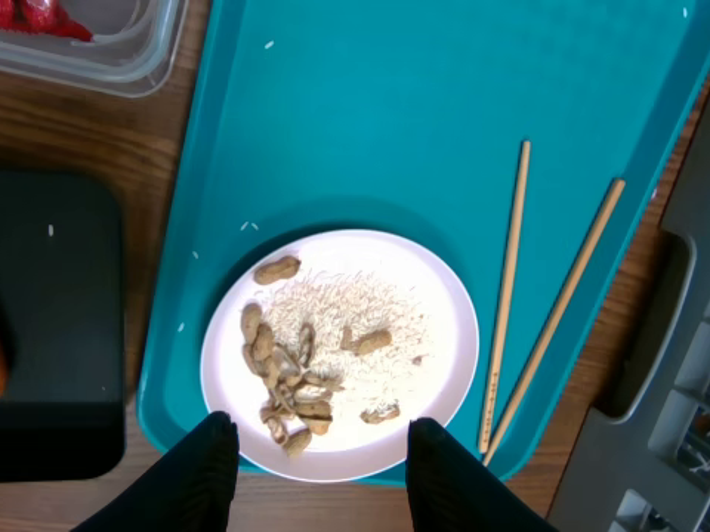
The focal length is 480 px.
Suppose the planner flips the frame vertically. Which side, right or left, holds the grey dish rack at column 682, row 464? right
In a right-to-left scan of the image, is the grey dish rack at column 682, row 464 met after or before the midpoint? before
